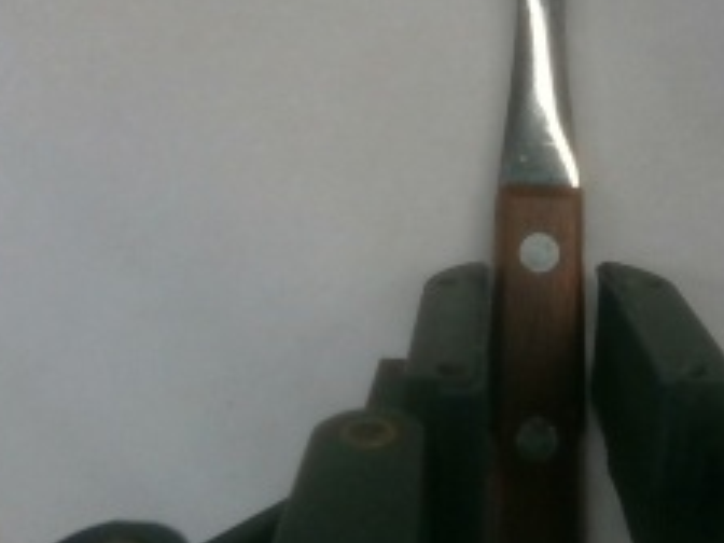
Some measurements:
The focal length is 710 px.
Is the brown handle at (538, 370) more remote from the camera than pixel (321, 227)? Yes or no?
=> no
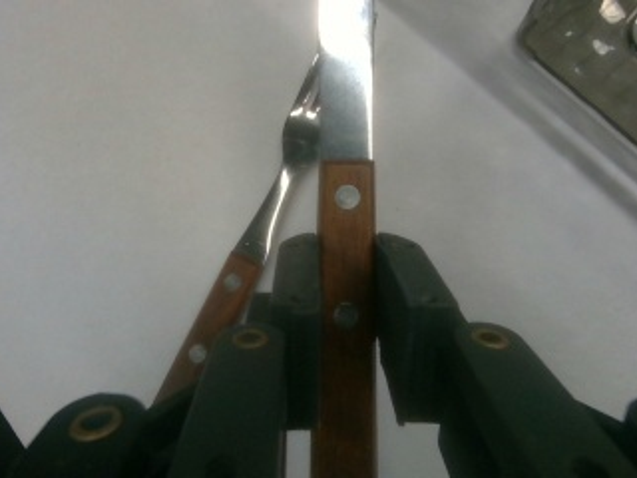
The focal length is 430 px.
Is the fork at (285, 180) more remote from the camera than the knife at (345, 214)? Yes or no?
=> yes
